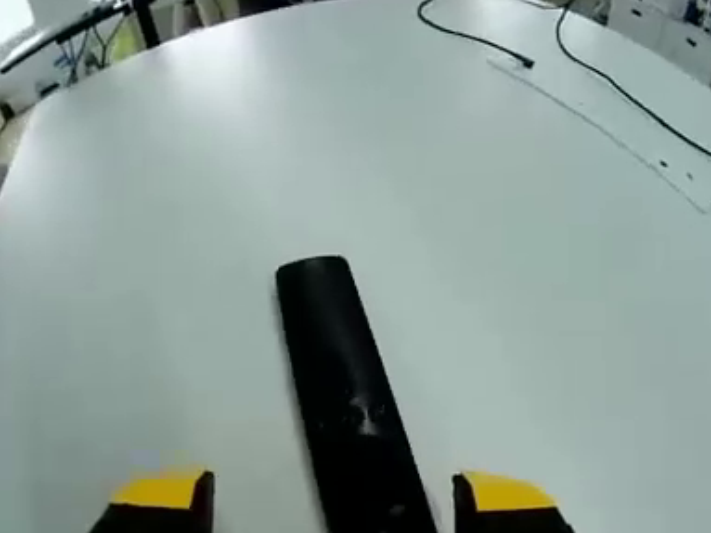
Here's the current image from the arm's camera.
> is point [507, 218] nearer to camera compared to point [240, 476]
No.
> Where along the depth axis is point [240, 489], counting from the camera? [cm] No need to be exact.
13 cm.
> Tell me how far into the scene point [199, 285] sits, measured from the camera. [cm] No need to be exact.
20 cm.
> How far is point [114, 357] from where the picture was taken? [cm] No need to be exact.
17 cm.
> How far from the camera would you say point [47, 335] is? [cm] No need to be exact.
18 cm.
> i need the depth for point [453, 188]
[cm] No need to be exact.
24 cm.
